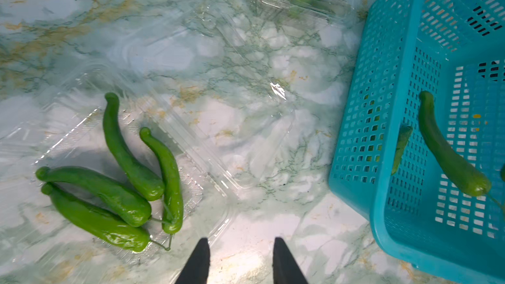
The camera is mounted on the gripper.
- the container located at (194, 179) depth (from camera): 9.5 inches.
- the container located at (194, 179) lateral offset from jaws: Left by 1.8 inches.
